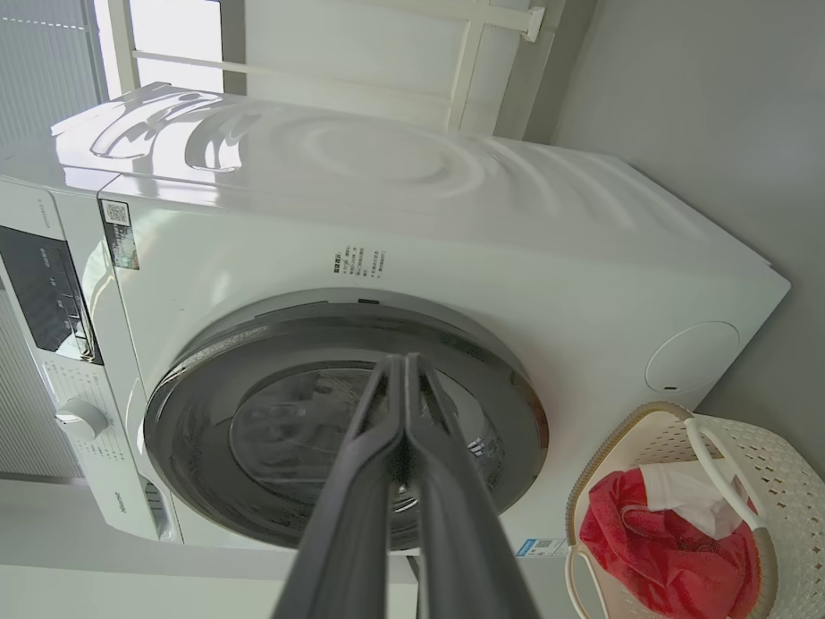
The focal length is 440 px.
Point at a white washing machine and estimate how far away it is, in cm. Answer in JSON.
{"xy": [245, 241], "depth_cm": 40.6}
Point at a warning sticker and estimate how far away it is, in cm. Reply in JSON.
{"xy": [535, 548], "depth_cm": 74.5}
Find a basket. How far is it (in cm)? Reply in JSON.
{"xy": [809, 544], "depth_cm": 32.9}
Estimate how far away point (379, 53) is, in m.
1.161
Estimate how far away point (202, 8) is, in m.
1.080
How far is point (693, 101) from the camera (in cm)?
67.2
